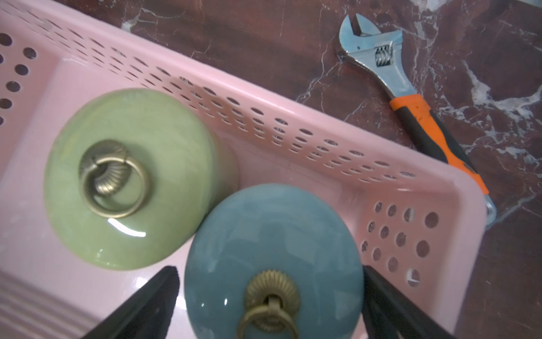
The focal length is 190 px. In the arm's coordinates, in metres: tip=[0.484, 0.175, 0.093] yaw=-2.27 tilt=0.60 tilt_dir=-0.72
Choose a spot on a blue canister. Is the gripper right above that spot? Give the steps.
Blue canister: pixel (273, 274)
Spot straight below the gripper: (267, 275)
Gap right in the picture ≈ 0.003 m
Gap up in the picture ≈ 0.009 m
Picture right, in the arm's axes = (cos(yaw), sin(yaw)) = (cos(-2.27), sin(-2.27)) = (-0.644, -0.765)
Picture up, in the arm's axes = (-sin(yaw), cos(yaw)) = (0.765, -0.644)
Move = gap right · picture right + gap up · picture up = 0.003 · (-0.644, -0.765) + 0.009 · (0.765, -0.644) = (0.005, -0.008) m
Target = tip + move = (0.484, 0.175) + (0.005, -0.008) = (0.489, 0.167) m
Length of the move = √(0.005² + (-0.008)²) = 0.009 m
Lined up (within 0.02 m)? 0.009 < 0.02, so yes
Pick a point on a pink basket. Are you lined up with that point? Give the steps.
Pink basket: pixel (409, 205)
Spot straight below the gripper: (267, 275)
Gap right in the picture ≈ 0.089 m
Gap up in the picture ≈ 0.033 m
Picture right, in the arm's axes = (cos(yaw), sin(yaw)) = (cos(-2.27), sin(-2.27)) = (-0.644, -0.765)
Picture up, in the arm's axes = (-sin(yaw), cos(yaw)) = (0.765, -0.644)
Move = gap right · picture right + gap up · picture up = 0.089 · (-0.644, -0.765) + 0.033 · (0.765, -0.644) = (-0.032, -0.089) m
Target = tip + move = (0.484, 0.175) + (-0.032, -0.089) = (0.452, 0.086) m
Length of the move = √((-0.032)² + (-0.089)²) = 0.095 m
Lined up (within 0.02 m)? 0.095 ≥ 0.02, so no
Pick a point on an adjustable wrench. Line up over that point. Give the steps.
Adjustable wrench: pixel (371, 50)
Spot straight below the gripper: (267, 275)
Gap right in the picture ≈ 0.092 m
Gap up in the picture ≈ 0.157 m
Picture right, in the arm's axes = (cos(yaw), sin(yaw)) = (cos(-2.27), sin(-2.27)) = (-0.644, -0.765)
Picture up, in the arm's axes = (-sin(yaw), cos(yaw)) = (0.765, -0.644)
Move = gap right · picture right + gap up · picture up = 0.092 · (-0.644, -0.765) + 0.157 · (0.765, -0.644) = (0.061, -0.171) m
Target = tip + move = (0.484, 0.175) + (0.061, -0.171) = (0.545, 0.004) m
Length of the move = √(0.061² + (-0.171)²) = 0.182 m
Lined up before moving (within 0.02 m)? 0.182 ≥ 0.02, so no
